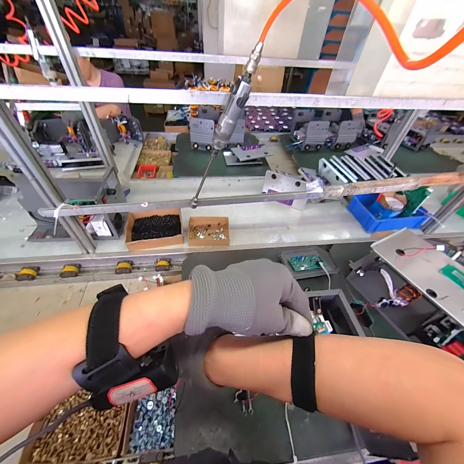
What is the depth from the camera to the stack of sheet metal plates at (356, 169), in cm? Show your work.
Opposite edges: (317, 172), (392, 163)
Physical span across the view ~ 43.1 cm
Span in pixels = sqrt((392 - 317)**2 + (172 - 163)**2) = 76 px
Focal length ~ 210 px
Depth = focal length * physical span / span in pixels = 210 * 43.1 / 76 = 119.1 cm
